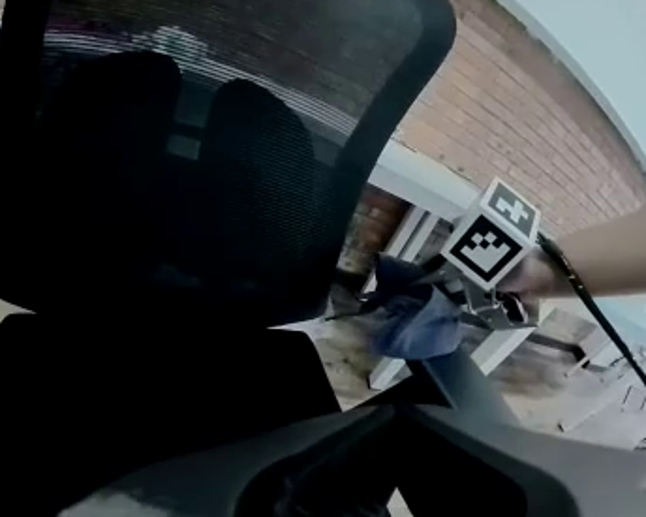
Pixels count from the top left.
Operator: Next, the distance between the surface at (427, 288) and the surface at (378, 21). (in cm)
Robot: Just about 31.9 cm.
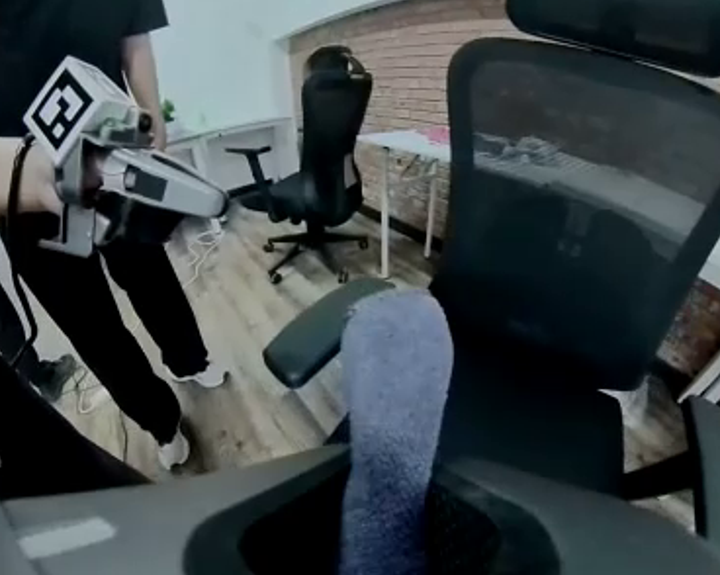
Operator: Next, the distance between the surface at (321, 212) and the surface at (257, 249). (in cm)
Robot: Just about 77.0 cm.
